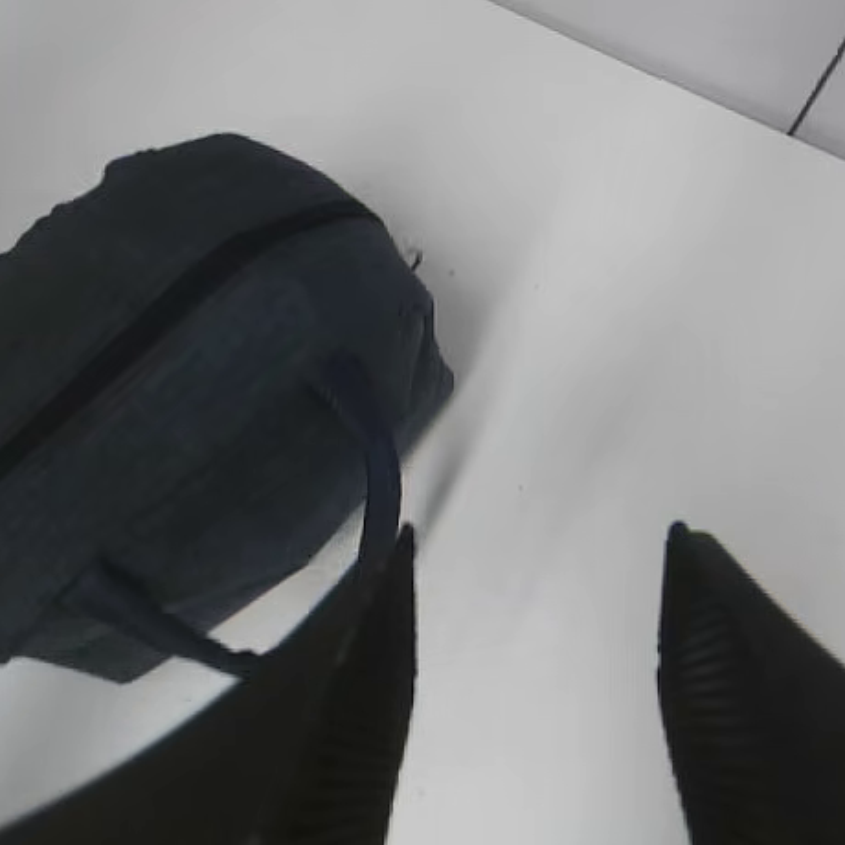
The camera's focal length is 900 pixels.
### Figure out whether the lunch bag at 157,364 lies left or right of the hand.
left

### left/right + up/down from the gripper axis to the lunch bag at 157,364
0.130 metres left and 0.046 metres down.

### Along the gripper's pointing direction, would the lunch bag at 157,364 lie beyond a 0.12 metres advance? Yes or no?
Yes.

